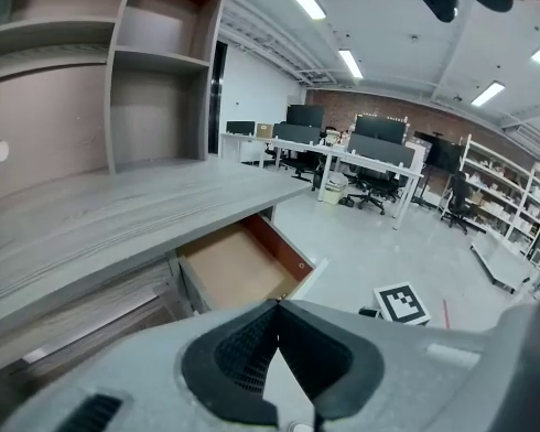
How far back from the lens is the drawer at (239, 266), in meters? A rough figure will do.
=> 0.31 meters
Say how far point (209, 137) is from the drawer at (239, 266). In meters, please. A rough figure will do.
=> 3.70 meters
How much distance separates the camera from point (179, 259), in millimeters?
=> 205 millimeters
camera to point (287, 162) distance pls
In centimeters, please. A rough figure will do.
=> 289 centimeters
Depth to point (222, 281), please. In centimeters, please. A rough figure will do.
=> 27 centimeters
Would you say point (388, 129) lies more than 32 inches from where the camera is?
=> Yes
